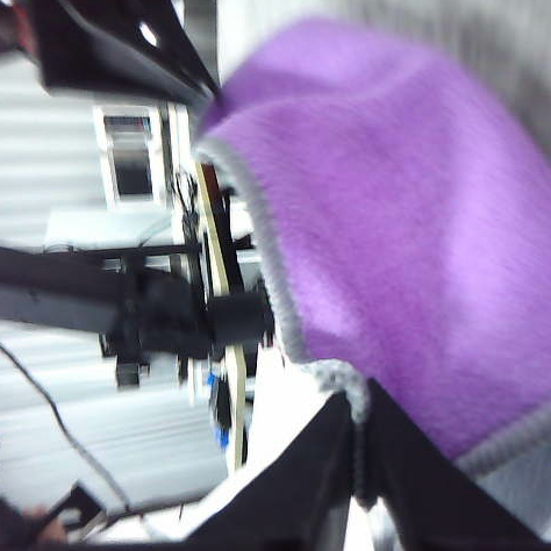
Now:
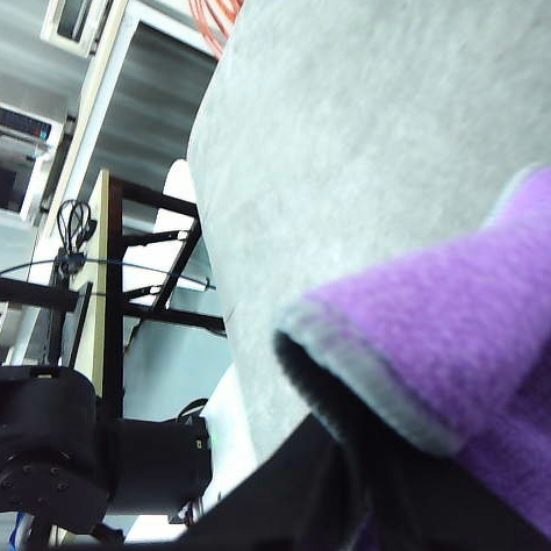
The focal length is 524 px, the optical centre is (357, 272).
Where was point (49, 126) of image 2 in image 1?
[148, 118]
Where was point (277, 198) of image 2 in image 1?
hidden
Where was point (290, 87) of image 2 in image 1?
[247, 25]
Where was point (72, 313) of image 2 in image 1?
[202, 260]
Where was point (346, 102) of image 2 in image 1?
[268, 26]
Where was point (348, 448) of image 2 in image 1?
on the gripper
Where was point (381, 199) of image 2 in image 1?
hidden
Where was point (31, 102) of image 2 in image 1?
[128, 103]
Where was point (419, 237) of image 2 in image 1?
hidden
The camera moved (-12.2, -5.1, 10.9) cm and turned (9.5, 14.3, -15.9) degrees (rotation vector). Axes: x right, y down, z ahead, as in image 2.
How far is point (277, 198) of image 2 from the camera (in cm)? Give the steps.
In image 1: hidden, so can't triangulate
Depth by eye ≈ 36.8 cm
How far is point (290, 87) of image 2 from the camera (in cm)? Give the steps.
In image 1: (247, 25)
Lens distortion: small
With the camera's turn undone = (247, 25) rotated by (-9.5, -14.3, 15.9) degrees = (177, 73)
Parallax in x = 177 − 290 = -113 px
Pixels from centre = 177 − 357 = -180 px
Depth = (focal length × move right − pixels from centre × move ahead) / parallax = (524 × (-12.2) − (-180) × 10.9) / (-113) = (-6392.8 − (-1962)) / (-113) = -4430.8 / (-113) = 39.2 cm
